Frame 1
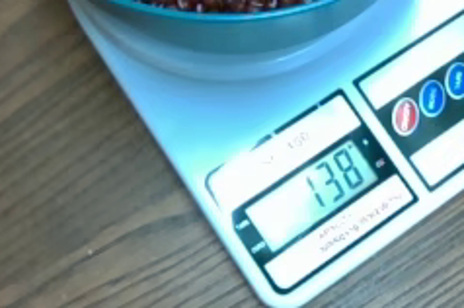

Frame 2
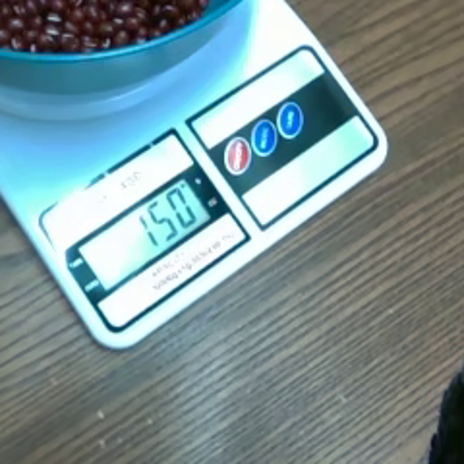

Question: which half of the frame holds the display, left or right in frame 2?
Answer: left

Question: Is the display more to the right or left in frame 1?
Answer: right

